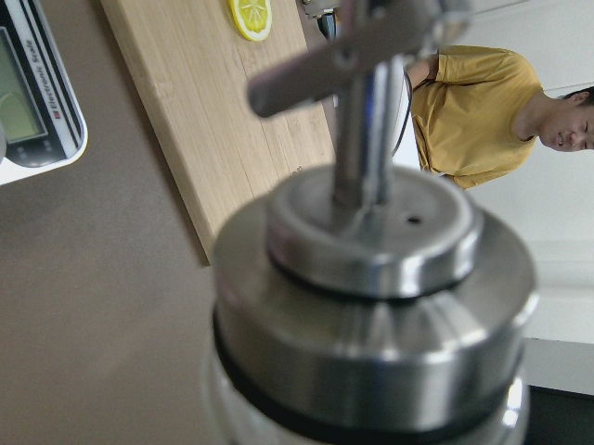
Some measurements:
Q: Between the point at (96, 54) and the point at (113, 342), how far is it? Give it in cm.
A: 18.7 centimeters
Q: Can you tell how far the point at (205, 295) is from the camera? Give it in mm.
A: 351 millimeters
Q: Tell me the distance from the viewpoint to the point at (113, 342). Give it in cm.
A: 27.8 centimeters
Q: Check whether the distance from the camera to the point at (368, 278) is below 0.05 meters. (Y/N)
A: N
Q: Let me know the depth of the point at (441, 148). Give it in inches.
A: 60.1 inches
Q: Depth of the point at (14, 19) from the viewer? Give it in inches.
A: 8.4 inches
